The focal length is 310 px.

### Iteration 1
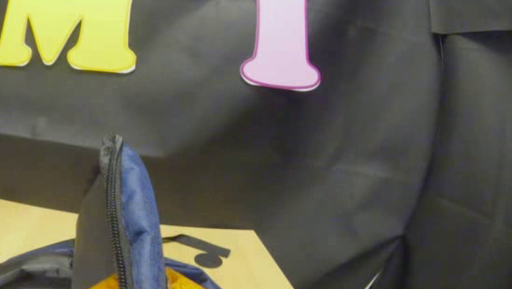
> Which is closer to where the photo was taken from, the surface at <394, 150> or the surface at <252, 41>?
The surface at <252, 41>
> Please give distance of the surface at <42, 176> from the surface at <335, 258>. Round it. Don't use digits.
Seventy-three centimetres
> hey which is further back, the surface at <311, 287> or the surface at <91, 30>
The surface at <311, 287>
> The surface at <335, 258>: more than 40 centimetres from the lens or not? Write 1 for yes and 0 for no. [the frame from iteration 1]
1
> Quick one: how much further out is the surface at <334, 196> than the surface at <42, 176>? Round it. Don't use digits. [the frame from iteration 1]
Seventeen centimetres

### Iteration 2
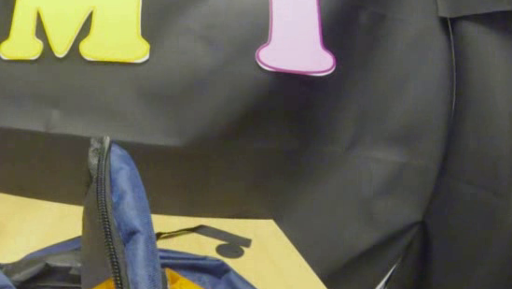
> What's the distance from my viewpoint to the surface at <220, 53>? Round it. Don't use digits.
Fifty-five centimetres
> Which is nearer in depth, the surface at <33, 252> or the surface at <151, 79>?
The surface at <33, 252>

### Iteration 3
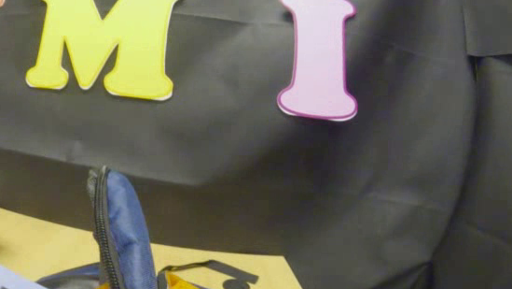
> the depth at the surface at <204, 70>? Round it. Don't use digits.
Fifty-seven centimetres
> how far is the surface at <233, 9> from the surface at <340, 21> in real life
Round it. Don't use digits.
Twenty-two centimetres

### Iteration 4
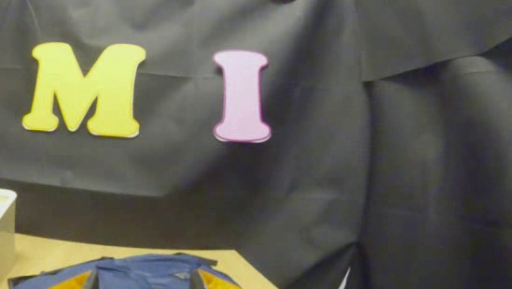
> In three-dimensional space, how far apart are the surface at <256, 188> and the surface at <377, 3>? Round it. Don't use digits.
Seventy-six centimetres
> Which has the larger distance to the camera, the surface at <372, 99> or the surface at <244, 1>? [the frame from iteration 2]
The surface at <372, 99>
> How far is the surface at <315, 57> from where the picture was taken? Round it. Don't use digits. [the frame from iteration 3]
Fifty-five centimetres
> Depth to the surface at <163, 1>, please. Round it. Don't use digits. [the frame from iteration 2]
Fifty-three centimetres
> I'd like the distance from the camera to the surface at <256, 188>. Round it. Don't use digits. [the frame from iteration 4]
Eighty-six centimetres
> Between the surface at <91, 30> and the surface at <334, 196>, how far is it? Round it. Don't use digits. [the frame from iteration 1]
Sixty-six centimetres
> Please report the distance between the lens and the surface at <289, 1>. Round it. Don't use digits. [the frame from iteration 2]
Fifty-four centimetres
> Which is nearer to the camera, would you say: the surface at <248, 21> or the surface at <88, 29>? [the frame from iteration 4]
The surface at <88, 29>
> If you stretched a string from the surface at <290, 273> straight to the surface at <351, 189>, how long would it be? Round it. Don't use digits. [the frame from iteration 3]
Twenty-four centimetres
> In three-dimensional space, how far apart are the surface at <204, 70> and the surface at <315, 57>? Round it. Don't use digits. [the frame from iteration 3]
Twenty-two centimetres
